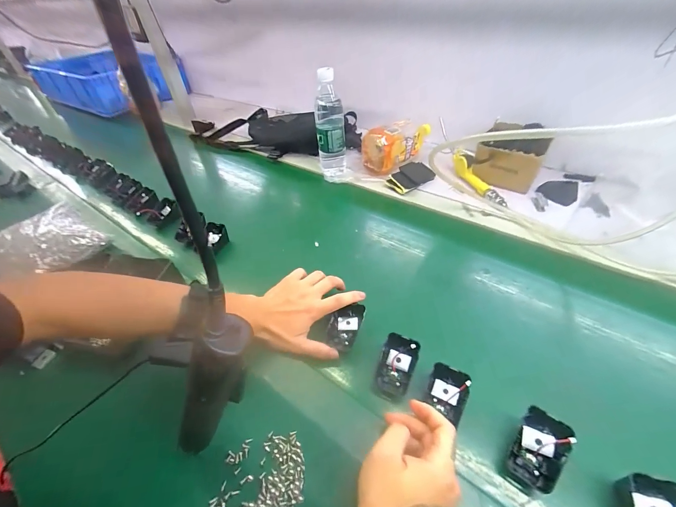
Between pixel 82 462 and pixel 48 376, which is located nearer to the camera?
pixel 82 462

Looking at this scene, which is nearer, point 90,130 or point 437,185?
point 437,185

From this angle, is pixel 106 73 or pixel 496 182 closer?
pixel 496 182

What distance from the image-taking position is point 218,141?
92.8cm

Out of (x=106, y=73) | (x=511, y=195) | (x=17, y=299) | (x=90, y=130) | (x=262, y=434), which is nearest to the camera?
(x=17, y=299)

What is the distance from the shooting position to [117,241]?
0.606m

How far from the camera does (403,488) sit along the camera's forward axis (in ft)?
0.819

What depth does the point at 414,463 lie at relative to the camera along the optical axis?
261 mm

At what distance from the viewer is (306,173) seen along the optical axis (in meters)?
0.776

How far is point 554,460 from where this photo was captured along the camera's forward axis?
0.978 feet

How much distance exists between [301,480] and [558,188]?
26.70 inches

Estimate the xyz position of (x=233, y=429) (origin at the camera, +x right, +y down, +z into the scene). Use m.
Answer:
(-0.124, 0.210, 0.357)

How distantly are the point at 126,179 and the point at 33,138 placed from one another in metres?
0.578

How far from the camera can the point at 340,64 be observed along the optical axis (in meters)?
0.873

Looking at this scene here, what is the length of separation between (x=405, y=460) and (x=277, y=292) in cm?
25.5

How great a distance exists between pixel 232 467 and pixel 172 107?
1.399 m

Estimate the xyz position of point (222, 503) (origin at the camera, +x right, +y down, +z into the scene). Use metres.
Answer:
(-0.119, 0.258, 0.309)

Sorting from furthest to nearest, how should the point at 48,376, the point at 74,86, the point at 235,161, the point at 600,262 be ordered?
the point at 74,86, the point at 235,161, the point at 600,262, the point at 48,376

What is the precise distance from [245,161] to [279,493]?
2.555 ft

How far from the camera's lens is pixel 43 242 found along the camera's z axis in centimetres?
54.7

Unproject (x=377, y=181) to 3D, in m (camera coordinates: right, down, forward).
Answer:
(0.093, -0.171, 0.707)

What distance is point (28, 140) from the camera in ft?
3.258

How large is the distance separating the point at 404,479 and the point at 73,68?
5.320 feet
